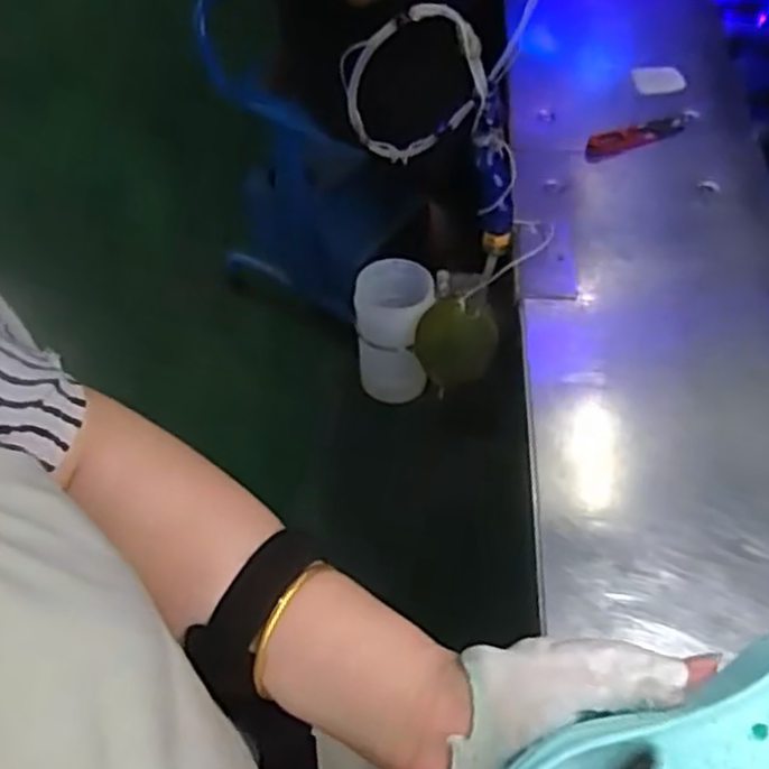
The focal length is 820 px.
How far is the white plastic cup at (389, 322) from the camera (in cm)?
77.2
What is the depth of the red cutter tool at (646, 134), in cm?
76.8
